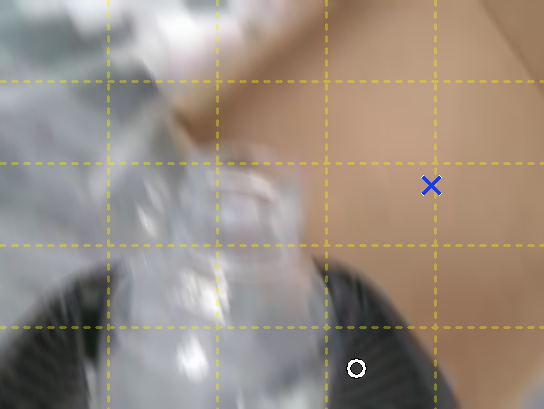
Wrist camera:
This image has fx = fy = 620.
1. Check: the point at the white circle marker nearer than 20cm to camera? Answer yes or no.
yes
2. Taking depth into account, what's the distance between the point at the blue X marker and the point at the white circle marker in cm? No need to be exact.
20
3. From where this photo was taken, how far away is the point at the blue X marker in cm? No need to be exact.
29
